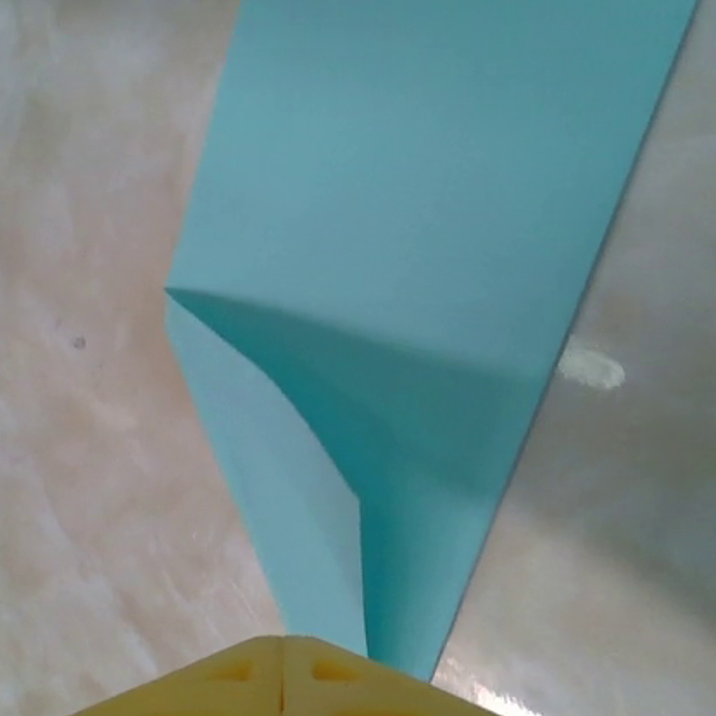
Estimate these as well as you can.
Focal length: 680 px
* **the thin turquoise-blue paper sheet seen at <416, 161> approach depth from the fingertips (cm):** 8.1
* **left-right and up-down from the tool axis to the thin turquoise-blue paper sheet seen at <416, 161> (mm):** 28 to the right / 59 up
